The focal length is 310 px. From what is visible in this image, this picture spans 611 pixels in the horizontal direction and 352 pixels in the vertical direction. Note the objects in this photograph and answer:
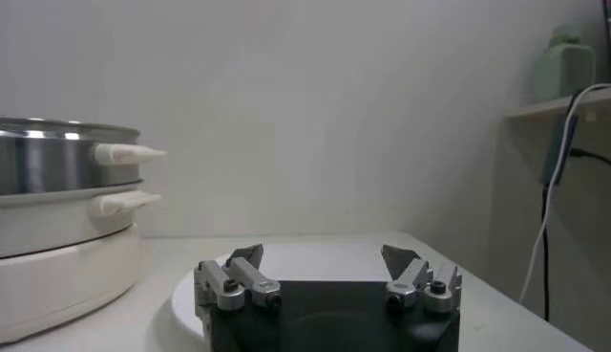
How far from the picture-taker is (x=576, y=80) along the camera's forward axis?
2.470 feet

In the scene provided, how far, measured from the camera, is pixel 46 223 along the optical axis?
0.317 meters

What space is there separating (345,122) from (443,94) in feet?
0.871

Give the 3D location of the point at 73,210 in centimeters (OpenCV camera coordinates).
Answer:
(-25.6, 3.6, 33.7)

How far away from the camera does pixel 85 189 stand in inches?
13.44

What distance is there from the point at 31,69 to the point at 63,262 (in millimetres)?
581

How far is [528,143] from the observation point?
84.1 centimetres

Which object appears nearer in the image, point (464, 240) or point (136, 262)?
point (136, 262)

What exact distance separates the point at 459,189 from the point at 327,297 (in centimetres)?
77.0

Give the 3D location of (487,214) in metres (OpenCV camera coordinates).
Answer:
(0.482, 0.101, 0.840)

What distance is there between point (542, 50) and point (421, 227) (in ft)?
1.844

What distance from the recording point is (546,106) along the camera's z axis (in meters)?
0.707

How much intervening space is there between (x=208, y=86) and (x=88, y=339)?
0.531m

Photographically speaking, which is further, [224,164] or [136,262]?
[224,164]

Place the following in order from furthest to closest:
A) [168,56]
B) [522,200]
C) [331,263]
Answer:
1. [522,200]
2. [168,56]
3. [331,263]

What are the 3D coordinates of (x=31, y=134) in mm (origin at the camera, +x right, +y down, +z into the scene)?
(-271, -42, 303)

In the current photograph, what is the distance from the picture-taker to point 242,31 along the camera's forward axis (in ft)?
2.300

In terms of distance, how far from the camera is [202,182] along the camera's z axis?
72.0cm

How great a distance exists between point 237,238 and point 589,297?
1.021 metres

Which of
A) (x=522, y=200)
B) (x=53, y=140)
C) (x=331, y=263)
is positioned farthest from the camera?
(x=522, y=200)

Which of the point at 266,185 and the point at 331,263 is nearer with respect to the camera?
the point at 331,263

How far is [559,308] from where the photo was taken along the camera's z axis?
2.964 ft

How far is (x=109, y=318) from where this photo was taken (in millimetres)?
362
